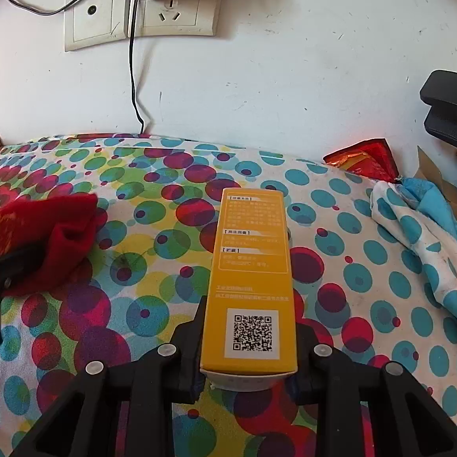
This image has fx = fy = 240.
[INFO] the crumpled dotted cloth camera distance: 6.1 inches
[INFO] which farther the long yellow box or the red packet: the red packet
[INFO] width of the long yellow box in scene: 1.1 inches
